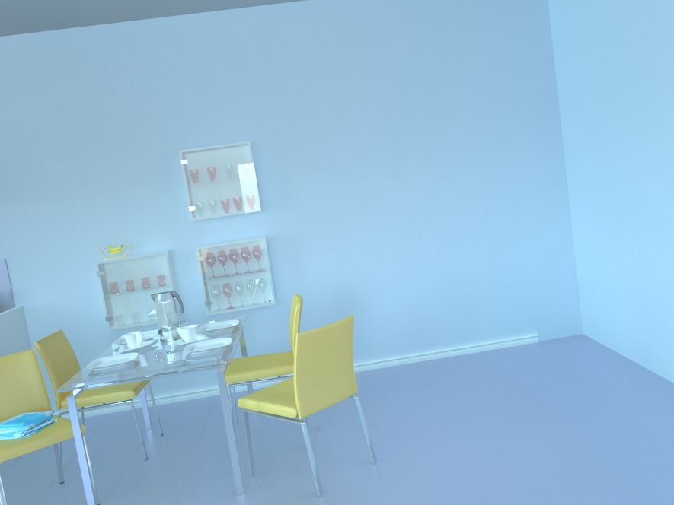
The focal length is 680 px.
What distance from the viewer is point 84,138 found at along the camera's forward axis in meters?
4.40

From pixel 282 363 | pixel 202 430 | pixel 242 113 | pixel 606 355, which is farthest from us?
pixel 242 113

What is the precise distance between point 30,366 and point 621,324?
3.31 metres

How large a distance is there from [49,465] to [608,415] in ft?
9.64

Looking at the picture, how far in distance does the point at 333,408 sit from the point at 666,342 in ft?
6.12

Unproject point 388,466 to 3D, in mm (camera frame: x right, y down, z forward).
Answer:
(232, 960, 3002)

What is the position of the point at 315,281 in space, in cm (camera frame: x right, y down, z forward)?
(-14, 19, 458)

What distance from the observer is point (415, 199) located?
459cm

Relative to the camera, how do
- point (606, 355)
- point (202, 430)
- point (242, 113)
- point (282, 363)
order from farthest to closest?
point (242, 113) > point (606, 355) > point (202, 430) > point (282, 363)

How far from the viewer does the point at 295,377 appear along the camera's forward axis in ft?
9.20

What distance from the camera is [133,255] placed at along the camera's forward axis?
4.42 m

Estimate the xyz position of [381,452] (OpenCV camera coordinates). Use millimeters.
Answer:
(212, 948, 3168)

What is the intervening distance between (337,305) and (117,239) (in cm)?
152

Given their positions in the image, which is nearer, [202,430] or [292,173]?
[202,430]

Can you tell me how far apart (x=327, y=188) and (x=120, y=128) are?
1392 millimetres

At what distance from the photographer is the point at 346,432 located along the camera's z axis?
351cm

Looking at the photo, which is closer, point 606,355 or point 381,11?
point 606,355

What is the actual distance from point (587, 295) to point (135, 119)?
3.23 meters

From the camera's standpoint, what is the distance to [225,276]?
14.4 ft

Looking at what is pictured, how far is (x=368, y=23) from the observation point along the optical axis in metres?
4.47

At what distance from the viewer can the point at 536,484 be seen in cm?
262

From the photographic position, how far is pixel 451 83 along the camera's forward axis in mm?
4547
